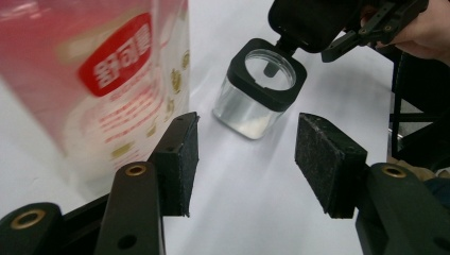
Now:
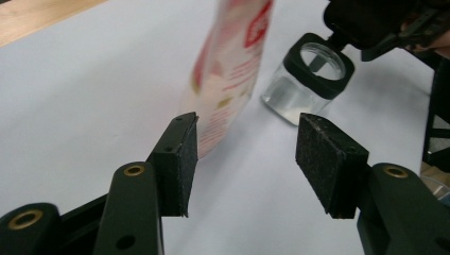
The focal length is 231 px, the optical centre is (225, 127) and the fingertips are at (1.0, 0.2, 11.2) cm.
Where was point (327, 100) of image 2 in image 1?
[278, 112]
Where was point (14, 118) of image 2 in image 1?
out of view
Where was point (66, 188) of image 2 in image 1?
out of view
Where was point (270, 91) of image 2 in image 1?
[222, 104]
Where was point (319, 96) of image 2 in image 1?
[269, 109]
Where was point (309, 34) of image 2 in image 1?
[256, 40]
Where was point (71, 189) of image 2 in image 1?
out of view
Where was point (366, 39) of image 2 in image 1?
[317, 41]
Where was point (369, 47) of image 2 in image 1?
[322, 48]
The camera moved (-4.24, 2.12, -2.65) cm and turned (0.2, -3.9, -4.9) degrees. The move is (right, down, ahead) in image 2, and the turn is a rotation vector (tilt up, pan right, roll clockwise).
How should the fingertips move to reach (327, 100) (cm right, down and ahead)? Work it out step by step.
In image 1: (278, 112)
Lens distortion: small
Without the rotation = (278, 112) rotated by (-0.2, 3.9, 4.9) degrees = (296, 118)
Disparity in x = 296 - 327 = -31 px
Pixels from centre = 296 - 225 = 71 px
Depth = (focal length * move right - pixels from centre * move ahead) / disparity = (231 * (-4.24) - 71 * (-2.65)) / (-31) = (-979.44 - (-188.15)) / (-31) = -791.29 / (-31) = 25.5 cm
Right of the camera = (x - centre x) * depth / focal length = (327 - 225) * 25.5 / 231 = 11.3 cm
Down from the camera = (y - centre y) * depth / focal length = (100 - 127) * 25.5 / 231 = -3.0 cm
From the fingertips = (right, down, depth) - fingertips = (11.3, -3.0, 25.5) - (1.0, 0.2, 11.2) = (10.3, -3.2, 14.3) cm
Between the fingers? no
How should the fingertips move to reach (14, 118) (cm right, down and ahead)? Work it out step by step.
In image 1: out of view, so can't triangulate
Depth by eye ≈ 21.9 cm
Right of the camera ≈ -20.2 cm
Down from the camera ≈ -0.9 cm
From the fingertips = (right, down, depth) - fingertips = (-20.2, -0.9, 21.9) - (1.0, 0.2, 11.2) = (-21.2, -1.1, 10.7) cm
Between the fingers? no
